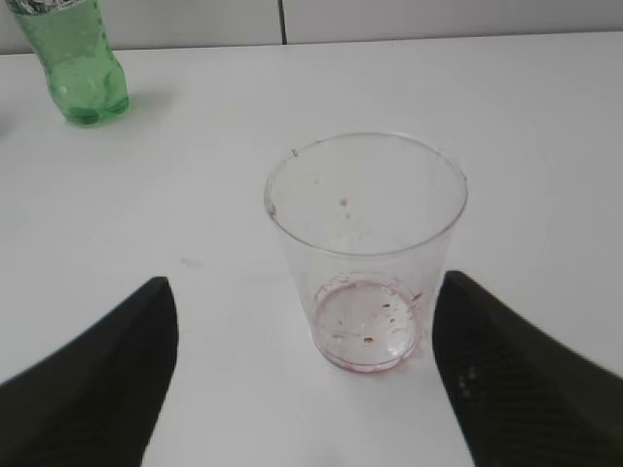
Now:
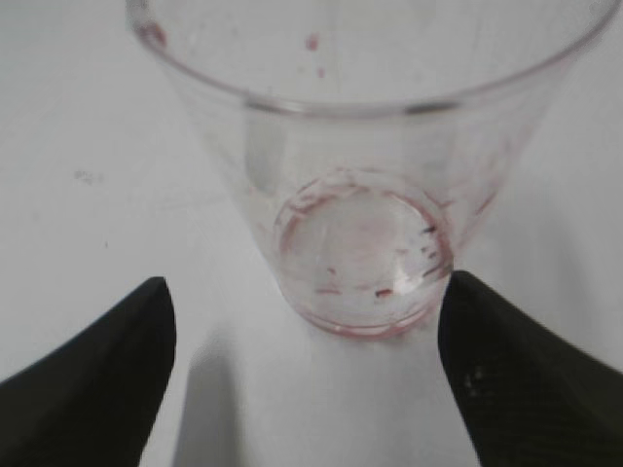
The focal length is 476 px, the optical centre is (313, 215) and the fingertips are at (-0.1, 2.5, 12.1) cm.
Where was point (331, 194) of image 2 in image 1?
[348, 283]
